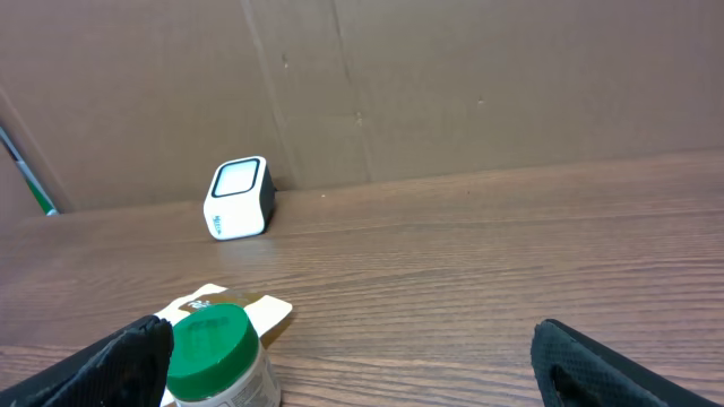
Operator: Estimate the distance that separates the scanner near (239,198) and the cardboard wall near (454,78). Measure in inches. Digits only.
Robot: 14.7
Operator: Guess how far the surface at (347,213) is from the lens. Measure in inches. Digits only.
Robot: 22.7
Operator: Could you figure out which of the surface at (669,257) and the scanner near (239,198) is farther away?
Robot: scanner near (239,198)
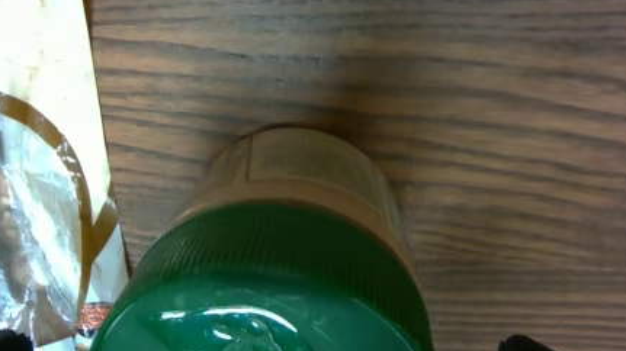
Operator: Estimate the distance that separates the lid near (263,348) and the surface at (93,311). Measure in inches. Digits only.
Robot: 4.4
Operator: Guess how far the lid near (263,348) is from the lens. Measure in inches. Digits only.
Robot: 3.0
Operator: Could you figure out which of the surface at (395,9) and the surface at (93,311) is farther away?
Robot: surface at (93,311)
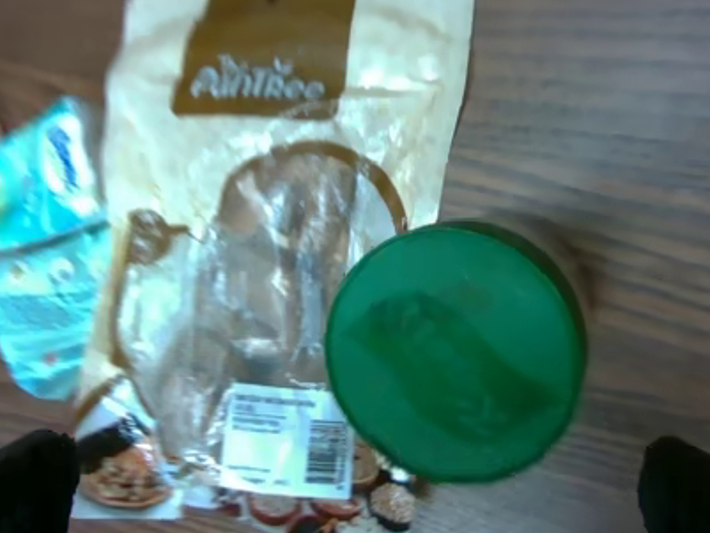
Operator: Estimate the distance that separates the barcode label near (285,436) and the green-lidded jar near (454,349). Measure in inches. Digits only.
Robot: 4.2
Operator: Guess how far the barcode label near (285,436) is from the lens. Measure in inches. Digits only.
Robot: 8.7
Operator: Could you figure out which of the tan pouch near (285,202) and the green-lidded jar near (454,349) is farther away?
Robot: tan pouch
